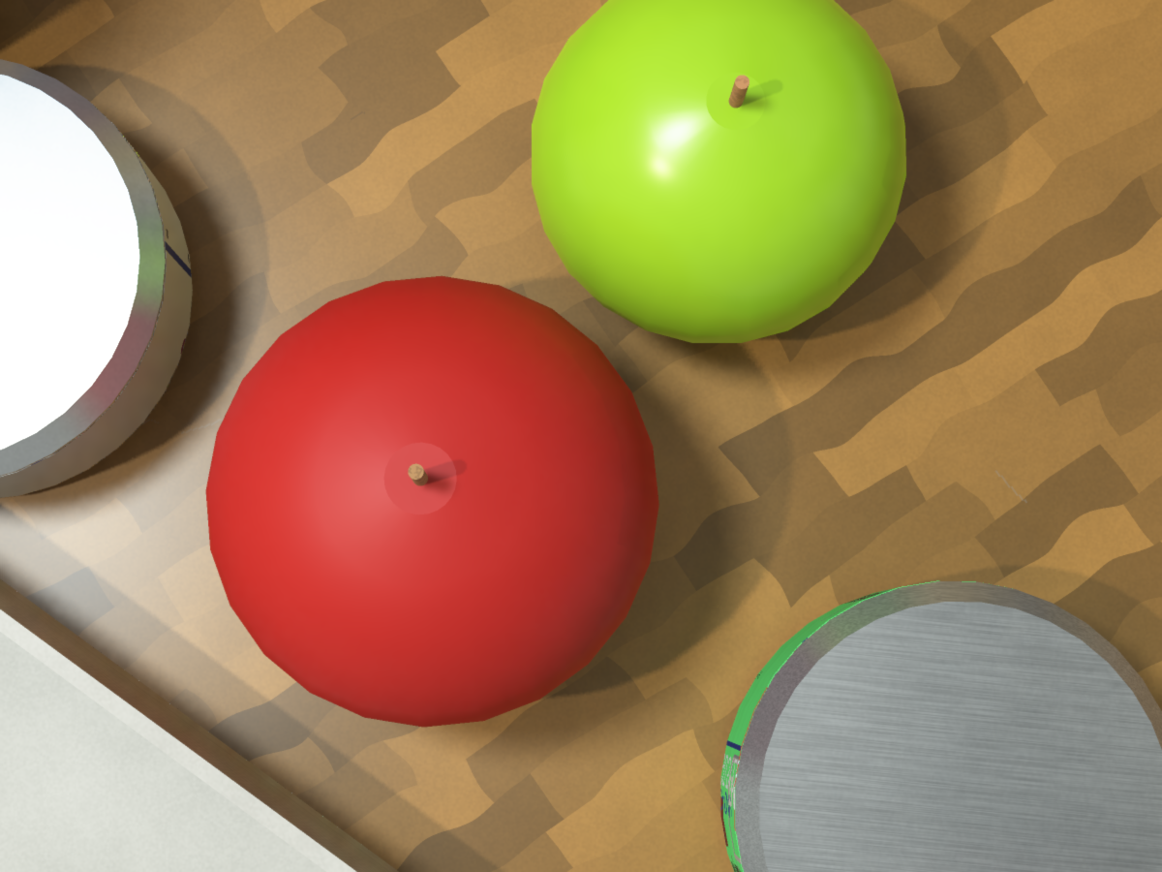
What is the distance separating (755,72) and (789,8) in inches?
0.65

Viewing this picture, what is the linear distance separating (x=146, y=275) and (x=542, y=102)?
0.082 meters

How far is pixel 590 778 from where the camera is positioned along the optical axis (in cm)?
35.6

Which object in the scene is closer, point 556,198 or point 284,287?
point 556,198

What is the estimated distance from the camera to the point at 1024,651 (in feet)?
1.070

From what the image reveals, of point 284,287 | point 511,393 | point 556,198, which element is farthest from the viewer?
point 284,287

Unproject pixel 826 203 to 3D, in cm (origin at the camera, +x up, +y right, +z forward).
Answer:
(4.1, 4.4, 31.1)

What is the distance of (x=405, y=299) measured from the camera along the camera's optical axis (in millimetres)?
304

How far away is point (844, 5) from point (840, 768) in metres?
0.165

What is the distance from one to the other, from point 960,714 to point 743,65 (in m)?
0.125

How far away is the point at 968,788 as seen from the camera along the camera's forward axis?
0.323m

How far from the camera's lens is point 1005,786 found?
0.323 metres

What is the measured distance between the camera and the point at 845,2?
0.379m

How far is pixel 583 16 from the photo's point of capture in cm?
37.7

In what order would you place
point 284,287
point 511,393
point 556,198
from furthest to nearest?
point 284,287 > point 556,198 > point 511,393

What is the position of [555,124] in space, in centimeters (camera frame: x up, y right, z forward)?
(5.7, -0.5, 32.1)

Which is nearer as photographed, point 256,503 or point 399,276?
point 256,503

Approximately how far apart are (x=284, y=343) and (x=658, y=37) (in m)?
0.086

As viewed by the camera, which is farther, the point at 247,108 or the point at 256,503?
the point at 247,108

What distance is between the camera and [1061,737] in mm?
324

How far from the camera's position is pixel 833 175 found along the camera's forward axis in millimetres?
310

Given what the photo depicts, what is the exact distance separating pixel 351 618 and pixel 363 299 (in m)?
0.057

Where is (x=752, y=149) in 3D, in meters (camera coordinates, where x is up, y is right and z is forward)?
(0.050, 0.030, 0.305)
